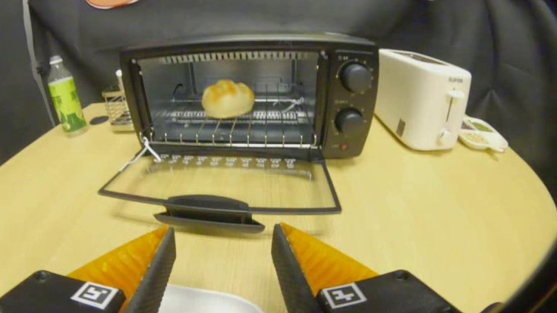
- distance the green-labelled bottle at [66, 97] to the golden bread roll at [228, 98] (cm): 37.3
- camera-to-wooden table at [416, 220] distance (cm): 24.6
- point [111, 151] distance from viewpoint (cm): 37.4
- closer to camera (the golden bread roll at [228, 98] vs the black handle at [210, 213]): black handle
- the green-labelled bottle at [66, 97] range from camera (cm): 36.1
